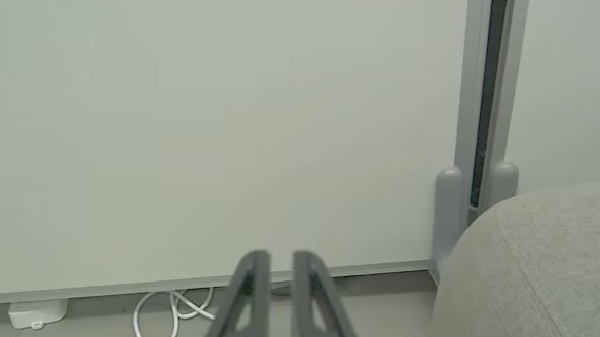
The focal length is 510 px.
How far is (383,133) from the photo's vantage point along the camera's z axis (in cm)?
72.0

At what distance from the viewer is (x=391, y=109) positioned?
2.315 feet

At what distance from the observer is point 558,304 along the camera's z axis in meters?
0.318

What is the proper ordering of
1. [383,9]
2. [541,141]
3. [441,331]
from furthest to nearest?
[541,141] → [383,9] → [441,331]

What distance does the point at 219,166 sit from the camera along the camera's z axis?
28.86 inches

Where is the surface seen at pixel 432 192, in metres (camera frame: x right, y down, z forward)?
(0.195, 0.037, 0.757)

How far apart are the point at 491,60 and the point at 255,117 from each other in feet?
1.056

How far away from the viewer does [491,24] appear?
0.672m

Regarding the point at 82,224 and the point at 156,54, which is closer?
the point at 156,54

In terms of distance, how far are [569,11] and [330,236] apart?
0.435 meters

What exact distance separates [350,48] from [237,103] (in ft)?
0.539

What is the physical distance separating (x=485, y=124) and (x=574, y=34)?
0.152 meters

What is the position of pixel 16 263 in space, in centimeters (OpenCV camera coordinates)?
(-46.6, 15.4, 79.1)

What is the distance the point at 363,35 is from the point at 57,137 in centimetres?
44.1

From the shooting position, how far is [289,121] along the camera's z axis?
27.88 inches

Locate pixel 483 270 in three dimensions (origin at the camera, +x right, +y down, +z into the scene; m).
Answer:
(0.147, 0.083, 0.401)

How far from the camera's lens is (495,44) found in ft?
2.236

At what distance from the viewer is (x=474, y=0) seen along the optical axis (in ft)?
2.149

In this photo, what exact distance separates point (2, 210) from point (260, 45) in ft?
1.537

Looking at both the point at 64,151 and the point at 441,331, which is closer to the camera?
the point at 441,331

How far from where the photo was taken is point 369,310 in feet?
2.694

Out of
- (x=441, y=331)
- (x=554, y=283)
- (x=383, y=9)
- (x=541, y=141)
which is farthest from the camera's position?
(x=541, y=141)
